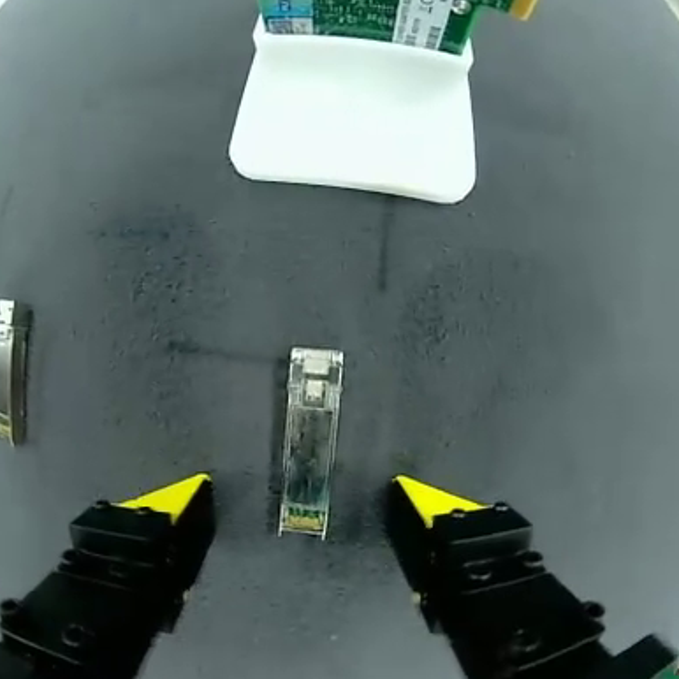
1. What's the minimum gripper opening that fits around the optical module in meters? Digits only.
0.015
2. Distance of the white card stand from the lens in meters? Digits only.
0.106
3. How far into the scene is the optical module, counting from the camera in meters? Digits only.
0.104
